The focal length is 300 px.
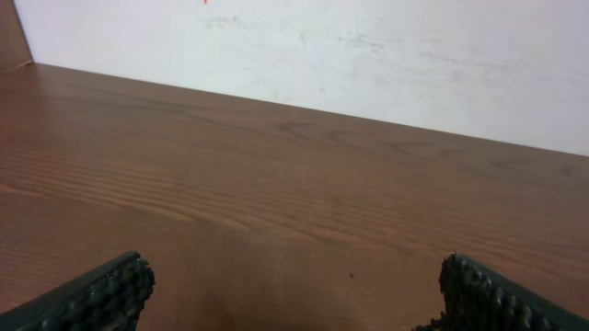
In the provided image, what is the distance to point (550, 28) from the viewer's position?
1.640ft

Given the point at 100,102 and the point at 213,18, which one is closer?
the point at 100,102

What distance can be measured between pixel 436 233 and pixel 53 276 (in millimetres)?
382

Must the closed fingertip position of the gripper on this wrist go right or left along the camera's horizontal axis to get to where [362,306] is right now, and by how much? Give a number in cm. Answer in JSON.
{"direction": "right", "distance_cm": 5.8}

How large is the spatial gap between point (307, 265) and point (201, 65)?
45.3 cm

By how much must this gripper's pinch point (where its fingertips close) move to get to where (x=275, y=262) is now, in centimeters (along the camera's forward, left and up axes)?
(19.1, 1.9, -5.9)

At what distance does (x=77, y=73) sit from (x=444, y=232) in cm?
70.2

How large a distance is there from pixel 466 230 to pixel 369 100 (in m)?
0.312

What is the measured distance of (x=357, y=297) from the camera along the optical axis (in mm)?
268

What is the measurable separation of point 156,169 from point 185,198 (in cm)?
6.8

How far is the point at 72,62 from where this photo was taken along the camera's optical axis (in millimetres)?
591

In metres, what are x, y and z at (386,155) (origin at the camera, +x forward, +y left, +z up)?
(0.494, -0.149, 0.017)

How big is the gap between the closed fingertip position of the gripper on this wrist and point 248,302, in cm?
17.7

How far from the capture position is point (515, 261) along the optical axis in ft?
1.098

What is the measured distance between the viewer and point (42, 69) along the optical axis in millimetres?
570

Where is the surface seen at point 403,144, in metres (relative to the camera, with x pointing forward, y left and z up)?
(0.535, -0.191, 0.038)

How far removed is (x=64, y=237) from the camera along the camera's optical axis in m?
0.271

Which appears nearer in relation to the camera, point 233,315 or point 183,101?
point 233,315

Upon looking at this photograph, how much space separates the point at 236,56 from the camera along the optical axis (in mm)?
562

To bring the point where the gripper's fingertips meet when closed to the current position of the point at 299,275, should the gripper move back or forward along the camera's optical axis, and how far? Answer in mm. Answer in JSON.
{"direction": "forward", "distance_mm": 183}

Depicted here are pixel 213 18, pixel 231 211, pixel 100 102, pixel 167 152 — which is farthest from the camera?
pixel 213 18

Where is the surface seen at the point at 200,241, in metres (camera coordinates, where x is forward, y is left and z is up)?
(0.293, 0.095, -0.074)

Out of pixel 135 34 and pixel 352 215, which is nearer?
pixel 352 215

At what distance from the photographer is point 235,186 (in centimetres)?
37.1

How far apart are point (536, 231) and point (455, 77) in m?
0.302

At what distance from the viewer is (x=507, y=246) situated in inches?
13.90

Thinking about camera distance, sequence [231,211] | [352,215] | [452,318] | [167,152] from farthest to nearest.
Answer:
1. [167,152]
2. [352,215]
3. [231,211]
4. [452,318]
